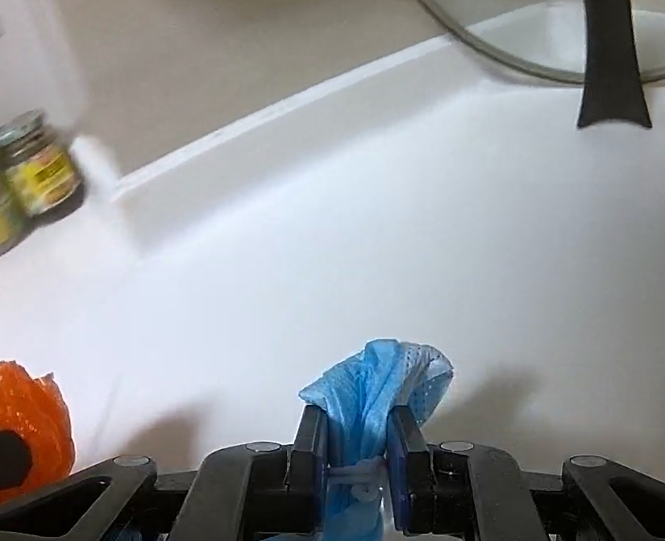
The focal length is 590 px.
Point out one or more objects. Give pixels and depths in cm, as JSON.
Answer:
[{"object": "scrunched blue face mask", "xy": [358, 444], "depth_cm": 13.4}]

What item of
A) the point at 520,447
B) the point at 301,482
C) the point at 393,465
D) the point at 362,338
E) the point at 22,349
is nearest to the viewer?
the point at 301,482

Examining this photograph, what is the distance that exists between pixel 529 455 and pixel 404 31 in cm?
38.7

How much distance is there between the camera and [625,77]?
39.1 centimetres

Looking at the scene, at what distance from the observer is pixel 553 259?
31.6 cm

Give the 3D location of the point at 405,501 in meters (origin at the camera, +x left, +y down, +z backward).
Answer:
(-0.012, 0.038, -0.095)

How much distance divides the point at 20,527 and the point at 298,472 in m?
0.046

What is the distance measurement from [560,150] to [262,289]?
0.775ft

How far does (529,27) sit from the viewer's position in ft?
1.816

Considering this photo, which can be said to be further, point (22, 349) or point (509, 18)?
point (509, 18)

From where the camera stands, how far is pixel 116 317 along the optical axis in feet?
1.234

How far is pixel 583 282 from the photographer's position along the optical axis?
0.294m

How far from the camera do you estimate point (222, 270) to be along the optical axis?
0.388 metres

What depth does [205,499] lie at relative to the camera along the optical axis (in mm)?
78

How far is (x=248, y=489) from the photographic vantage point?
85 millimetres

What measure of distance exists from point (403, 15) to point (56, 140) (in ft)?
1.117

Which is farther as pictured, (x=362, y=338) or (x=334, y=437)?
(x=362, y=338)

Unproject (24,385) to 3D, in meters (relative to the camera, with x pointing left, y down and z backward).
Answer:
(0.110, 0.041, -0.193)
